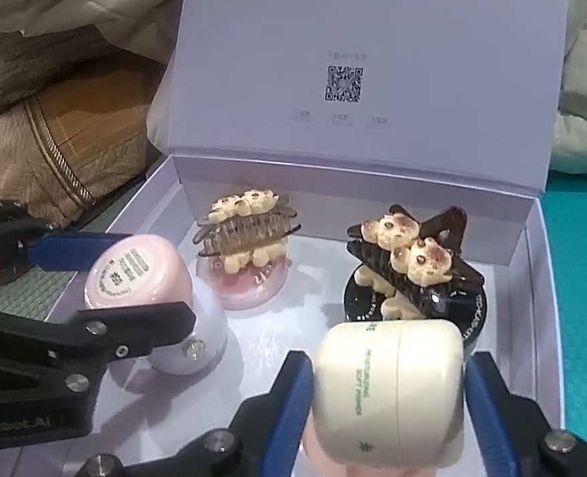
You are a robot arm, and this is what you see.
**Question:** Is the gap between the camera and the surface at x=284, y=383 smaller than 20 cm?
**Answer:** Yes.

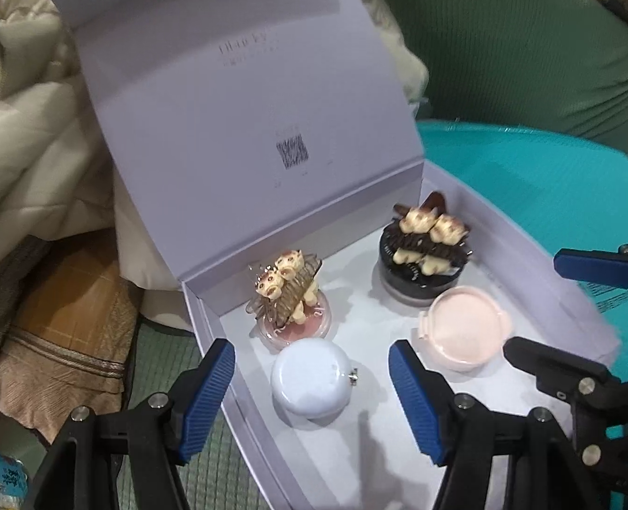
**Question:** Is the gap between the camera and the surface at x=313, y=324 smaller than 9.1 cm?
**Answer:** No.

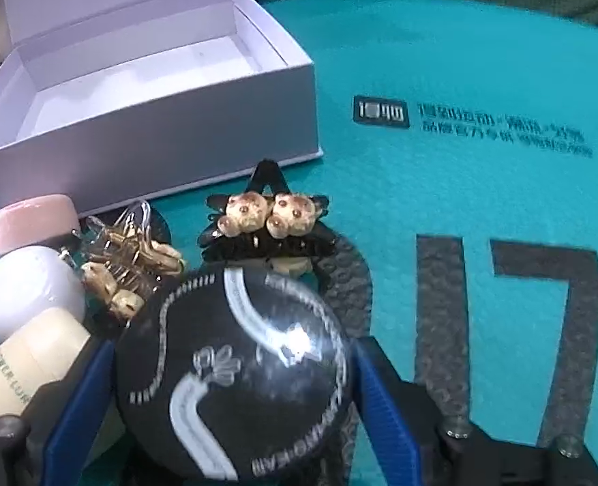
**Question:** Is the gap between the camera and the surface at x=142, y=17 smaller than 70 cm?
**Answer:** Yes.

